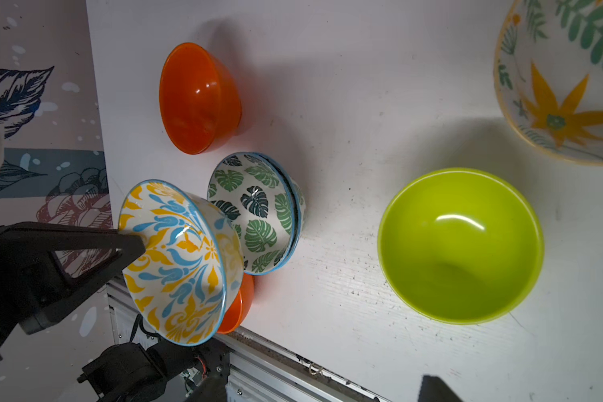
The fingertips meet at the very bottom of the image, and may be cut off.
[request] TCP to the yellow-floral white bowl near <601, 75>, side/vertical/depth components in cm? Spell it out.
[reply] right nineteen centimetres / up ten centimetres / forward fifteen centimetres
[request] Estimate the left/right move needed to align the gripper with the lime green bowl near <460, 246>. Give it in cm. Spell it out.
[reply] right twelve centimetres
